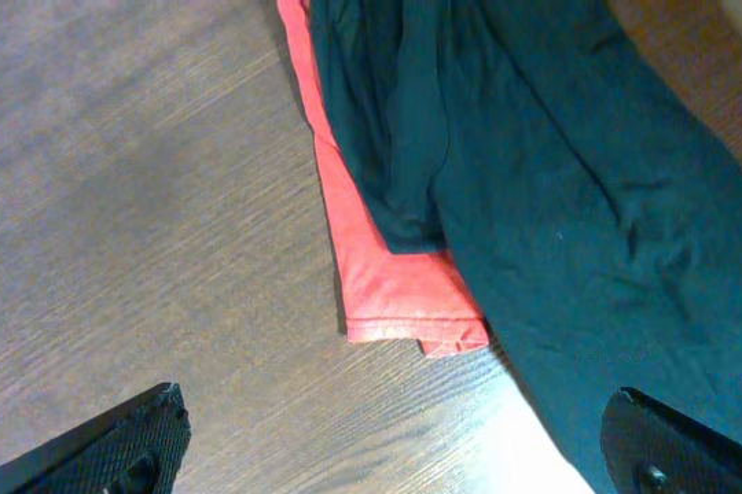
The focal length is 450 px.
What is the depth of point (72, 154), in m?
0.309
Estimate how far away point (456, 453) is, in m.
0.302
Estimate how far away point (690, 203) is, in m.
0.294
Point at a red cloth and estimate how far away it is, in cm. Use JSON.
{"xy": [386, 275], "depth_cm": 30.1}
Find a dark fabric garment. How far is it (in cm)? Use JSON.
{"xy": [579, 206], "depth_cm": 28.9}
